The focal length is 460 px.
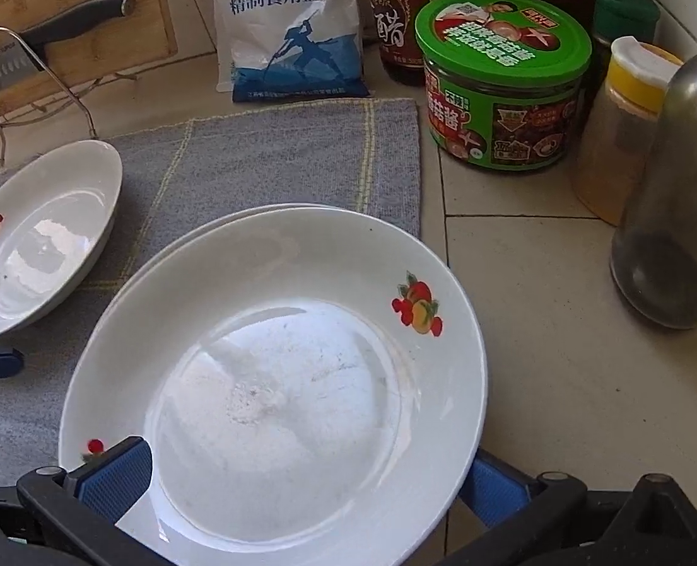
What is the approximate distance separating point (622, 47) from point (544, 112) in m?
0.060

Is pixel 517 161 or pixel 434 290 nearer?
pixel 434 290

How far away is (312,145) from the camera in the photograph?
30.7 centimetres

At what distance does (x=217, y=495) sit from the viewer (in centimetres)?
15.8

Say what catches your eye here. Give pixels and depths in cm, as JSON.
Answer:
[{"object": "green jar", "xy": [504, 80], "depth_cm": 21.1}, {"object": "top plate", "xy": [277, 396], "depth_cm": 17.8}, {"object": "salt bag", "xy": [289, 24], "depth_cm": 31.1}]

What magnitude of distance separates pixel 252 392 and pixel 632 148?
215 millimetres

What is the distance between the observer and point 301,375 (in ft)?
0.597

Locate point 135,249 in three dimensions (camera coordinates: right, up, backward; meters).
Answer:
(-0.136, 0.024, -0.282)

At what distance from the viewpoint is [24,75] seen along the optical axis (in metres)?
0.345

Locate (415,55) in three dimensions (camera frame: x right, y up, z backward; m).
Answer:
(0.051, 0.165, -0.309)

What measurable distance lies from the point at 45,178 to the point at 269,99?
7.80 inches

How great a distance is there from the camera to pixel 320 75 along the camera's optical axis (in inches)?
12.62

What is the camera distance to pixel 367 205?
268 millimetres

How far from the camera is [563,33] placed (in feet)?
0.727

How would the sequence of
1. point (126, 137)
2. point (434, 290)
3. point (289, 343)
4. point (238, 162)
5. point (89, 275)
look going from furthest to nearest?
point (126, 137) > point (238, 162) > point (89, 275) > point (289, 343) > point (434, 290)

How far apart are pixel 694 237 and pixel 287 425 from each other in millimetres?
181

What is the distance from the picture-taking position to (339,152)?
299 millimetres

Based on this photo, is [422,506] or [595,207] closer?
[422,506]
